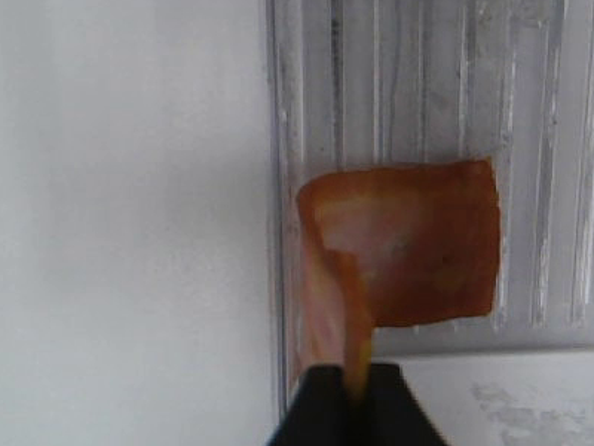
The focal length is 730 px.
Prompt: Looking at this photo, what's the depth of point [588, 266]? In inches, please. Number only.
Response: 7.7

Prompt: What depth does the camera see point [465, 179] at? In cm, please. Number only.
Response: 18.7

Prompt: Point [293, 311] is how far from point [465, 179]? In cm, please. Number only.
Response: 5.7

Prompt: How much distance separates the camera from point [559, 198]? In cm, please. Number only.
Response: 19.2

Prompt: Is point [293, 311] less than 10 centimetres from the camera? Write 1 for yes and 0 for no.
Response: 0

